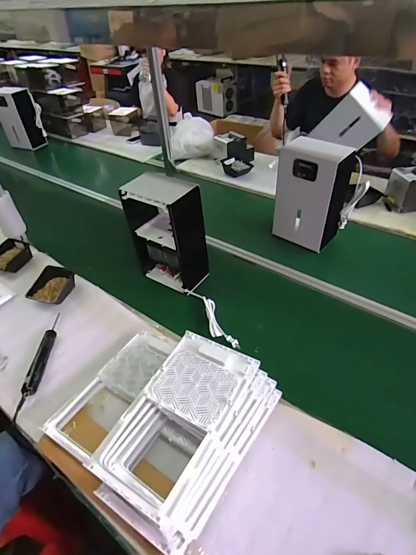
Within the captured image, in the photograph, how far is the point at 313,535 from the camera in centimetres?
63.6

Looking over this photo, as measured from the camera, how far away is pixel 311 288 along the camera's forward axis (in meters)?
1.208

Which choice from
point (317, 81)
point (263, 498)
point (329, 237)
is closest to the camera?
point (263, 498)

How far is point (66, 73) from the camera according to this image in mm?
2401

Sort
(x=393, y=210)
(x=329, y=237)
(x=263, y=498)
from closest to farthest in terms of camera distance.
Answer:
(x=263, y=498) → (x=329, y=237) → (x=393, y=210)

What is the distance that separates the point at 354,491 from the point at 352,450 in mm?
79

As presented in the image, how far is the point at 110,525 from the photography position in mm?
662

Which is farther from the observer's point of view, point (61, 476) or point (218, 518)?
point (61, 476)

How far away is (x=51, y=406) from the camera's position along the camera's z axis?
0.864 m

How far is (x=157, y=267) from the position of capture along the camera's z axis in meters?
1.251

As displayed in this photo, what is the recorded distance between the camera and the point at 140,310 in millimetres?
1120

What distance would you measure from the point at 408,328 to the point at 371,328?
0.117 m

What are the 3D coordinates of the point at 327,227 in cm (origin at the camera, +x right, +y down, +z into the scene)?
(42.2, -17.5, 118.7)

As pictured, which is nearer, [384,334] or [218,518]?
[218,518]

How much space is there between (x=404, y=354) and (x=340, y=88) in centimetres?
132.3

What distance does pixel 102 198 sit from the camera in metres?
1.701

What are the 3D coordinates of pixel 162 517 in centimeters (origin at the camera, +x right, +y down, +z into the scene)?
(-7.6, 39.7, 55.7)

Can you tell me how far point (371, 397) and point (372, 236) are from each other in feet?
2.057

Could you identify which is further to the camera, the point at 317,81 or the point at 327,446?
the point at 317,81

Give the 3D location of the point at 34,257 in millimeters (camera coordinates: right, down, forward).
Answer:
(-684, -79, 1327)

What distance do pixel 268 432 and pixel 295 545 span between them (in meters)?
0.201

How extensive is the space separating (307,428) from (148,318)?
0.555 metres

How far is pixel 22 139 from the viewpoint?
2.320m
